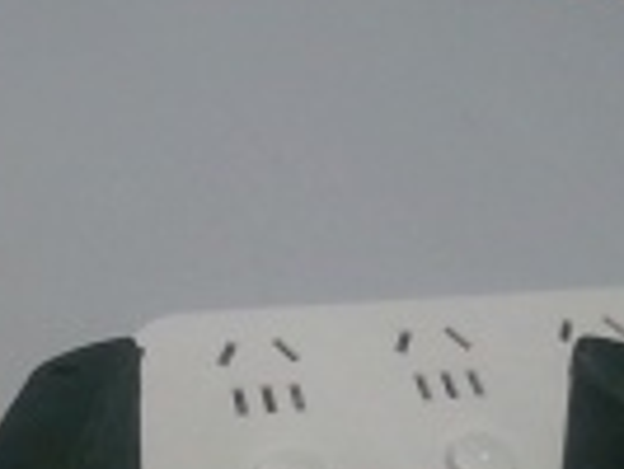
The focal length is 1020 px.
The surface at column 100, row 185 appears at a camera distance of 31 centimeters.
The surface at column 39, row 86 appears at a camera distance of 35 centimeters.
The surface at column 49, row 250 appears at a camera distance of 29 centimeters.
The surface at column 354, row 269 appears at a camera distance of 30 centimeters.
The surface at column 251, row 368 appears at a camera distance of 22 centimeters.
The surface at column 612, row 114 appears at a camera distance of 38 centimeters.
